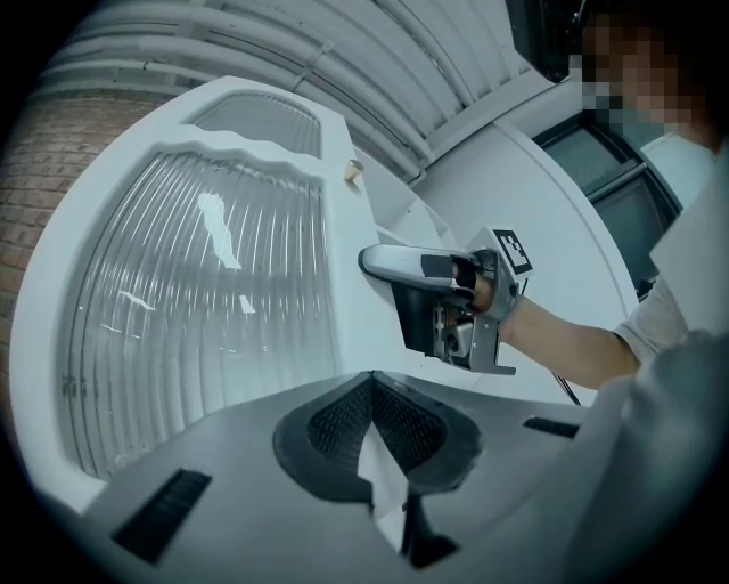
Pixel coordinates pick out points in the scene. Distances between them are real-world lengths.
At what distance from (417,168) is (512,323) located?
4.247 feet

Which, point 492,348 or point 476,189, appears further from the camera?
point 476,189

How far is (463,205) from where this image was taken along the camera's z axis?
1022mm

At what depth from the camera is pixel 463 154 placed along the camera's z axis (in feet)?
3.32

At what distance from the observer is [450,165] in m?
1.09

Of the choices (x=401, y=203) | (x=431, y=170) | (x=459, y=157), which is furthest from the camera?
(x=431, y=170)

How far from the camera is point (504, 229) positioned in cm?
15.0

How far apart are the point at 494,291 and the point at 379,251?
10.5 cm

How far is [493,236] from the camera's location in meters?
0.14

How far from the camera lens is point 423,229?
1.873ft

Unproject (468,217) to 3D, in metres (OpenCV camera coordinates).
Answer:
(0.676, -0.491, 0.993)

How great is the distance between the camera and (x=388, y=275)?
0.436 feet

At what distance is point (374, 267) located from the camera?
0.13 m

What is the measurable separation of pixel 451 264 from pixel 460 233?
1.12m

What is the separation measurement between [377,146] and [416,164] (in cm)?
33.6

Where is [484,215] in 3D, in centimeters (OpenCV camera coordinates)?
(74.9, -48.5, 91.6)

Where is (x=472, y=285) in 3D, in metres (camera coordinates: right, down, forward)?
(0.095, -0.005, 0.141)

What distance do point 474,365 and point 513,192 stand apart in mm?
1229

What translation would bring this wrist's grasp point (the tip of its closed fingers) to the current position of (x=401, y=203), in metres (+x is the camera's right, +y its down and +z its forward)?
(0.123, -0.384, 0.491)

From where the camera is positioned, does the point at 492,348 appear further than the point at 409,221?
No

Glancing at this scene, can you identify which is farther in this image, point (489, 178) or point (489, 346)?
point (489, 178)

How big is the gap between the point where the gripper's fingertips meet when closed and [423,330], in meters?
0.09

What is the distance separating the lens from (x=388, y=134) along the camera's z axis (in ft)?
3.52

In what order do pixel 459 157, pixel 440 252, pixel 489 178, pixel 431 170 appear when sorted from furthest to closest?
1. pixel 431 170
2. pixel 459 157
3. pixel 489 178
4. pixel 440 252

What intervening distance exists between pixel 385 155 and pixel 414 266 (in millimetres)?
1177

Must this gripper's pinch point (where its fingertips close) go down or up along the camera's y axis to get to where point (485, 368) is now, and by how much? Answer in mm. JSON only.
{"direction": "down", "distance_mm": 19}
